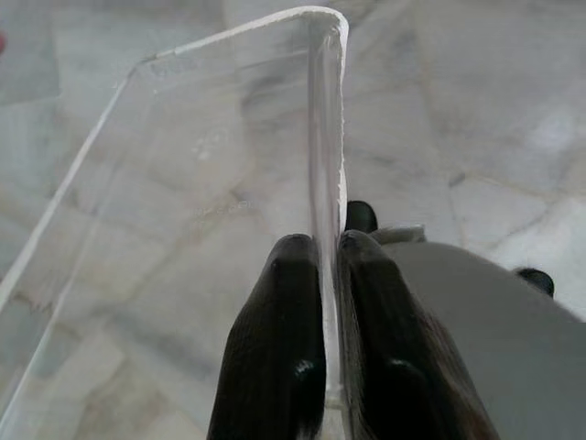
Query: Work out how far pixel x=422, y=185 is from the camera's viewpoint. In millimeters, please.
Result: Pixel x=422, y=185 lies at roughly 629 mm from the camera.
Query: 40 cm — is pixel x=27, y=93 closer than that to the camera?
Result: No.
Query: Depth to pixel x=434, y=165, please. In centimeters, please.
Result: Pixel x=434, y=165 sits 63 cm from the camera.
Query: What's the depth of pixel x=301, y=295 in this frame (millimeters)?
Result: The depth of pixel x=301, y=295 is 66 mm.
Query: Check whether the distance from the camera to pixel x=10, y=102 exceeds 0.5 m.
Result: Yes.
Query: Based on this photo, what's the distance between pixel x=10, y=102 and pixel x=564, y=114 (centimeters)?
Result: Pixel x=10, y=102 and pixel x=564, y=114 are 113 cm apart.
